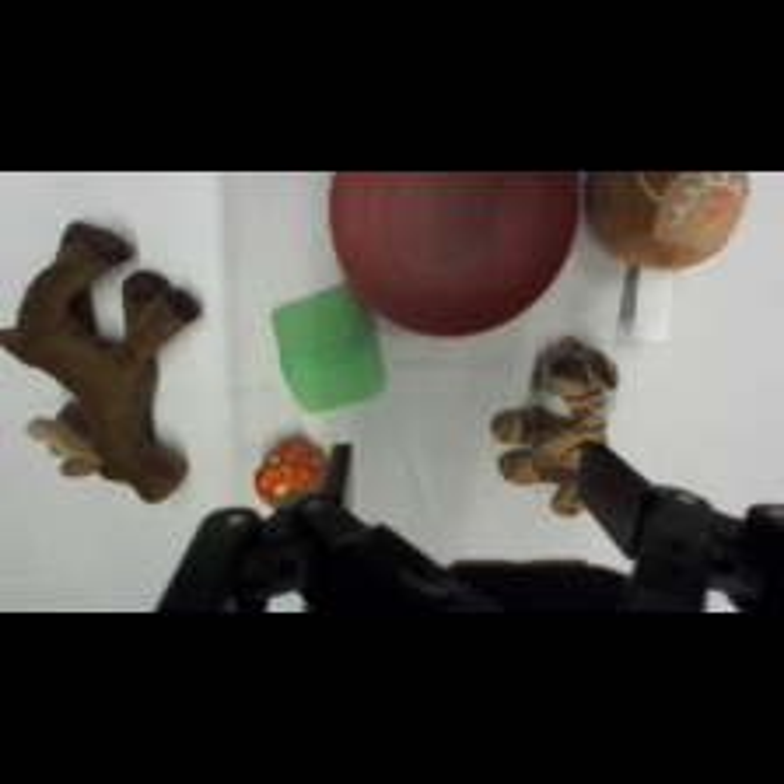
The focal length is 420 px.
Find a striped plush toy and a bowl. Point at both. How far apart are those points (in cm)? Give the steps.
Striped plush toy: pixel (558, 421), depth ≈ 35.7 cm
Bowl: pixel (456, 246), depth ≈ 35.0 cm
Offset across the image ≈ 16.9 cm
Depth offset = 35.7 - 35.0 = 0.7 cm
Straight-line distance = √(offset across the image² + depth offset²) = √(16.9² + 0.7²) = 16.9 cm
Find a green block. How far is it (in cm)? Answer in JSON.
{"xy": [327, 348], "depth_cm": 33.7}
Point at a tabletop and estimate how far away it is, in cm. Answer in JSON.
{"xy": [439, 393], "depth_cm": 39.0}
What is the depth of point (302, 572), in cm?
10.3
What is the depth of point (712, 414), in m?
0.400
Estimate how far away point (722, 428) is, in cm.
40.4
